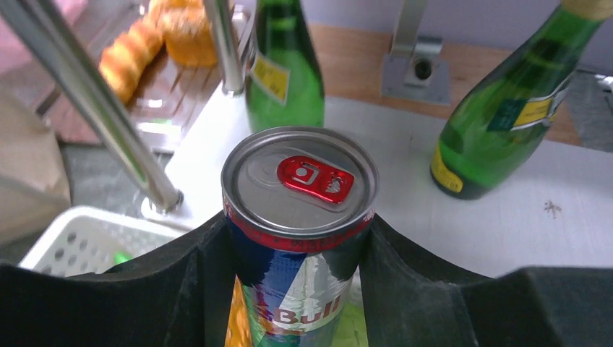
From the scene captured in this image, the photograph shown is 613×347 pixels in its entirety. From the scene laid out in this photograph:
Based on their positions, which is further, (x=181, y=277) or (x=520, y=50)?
(x=520, y=50)

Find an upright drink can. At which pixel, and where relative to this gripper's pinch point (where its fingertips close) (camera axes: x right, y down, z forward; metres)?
(300, 180), offset (0.002, -0.016, -0.049)

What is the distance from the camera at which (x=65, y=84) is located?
0.539 feet

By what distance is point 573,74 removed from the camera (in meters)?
0.194

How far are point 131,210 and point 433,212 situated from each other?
1.061ft

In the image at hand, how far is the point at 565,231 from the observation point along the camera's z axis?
0.283 meters

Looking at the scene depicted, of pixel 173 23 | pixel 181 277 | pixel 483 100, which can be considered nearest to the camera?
pixel 181 277

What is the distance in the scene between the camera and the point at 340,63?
49.3cm

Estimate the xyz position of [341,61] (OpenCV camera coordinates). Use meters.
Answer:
(0.046, -0.175, 0.497)

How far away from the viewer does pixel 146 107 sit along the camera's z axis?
44.3 cm

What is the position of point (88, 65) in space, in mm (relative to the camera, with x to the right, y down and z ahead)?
(-119, -57, 165)

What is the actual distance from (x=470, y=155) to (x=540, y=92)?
6.6cm

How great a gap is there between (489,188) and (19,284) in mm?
303

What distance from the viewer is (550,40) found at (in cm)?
18.3

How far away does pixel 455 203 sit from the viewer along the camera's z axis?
0.296 metres

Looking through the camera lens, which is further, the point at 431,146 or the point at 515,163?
the point at 431,146

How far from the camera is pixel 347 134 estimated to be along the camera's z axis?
1.123 ft

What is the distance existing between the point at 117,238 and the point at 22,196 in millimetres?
114
